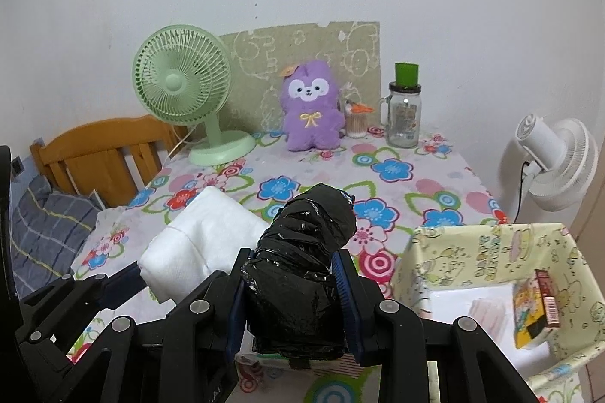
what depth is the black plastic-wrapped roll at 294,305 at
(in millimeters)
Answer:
Somewhere near 91 mm.
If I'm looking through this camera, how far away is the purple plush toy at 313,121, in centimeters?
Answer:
55 cm.
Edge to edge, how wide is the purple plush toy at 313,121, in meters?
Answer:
Best guess: 0.12 m.
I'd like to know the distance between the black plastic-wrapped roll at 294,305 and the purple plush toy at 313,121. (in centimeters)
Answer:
Around 50 cm, point to point.
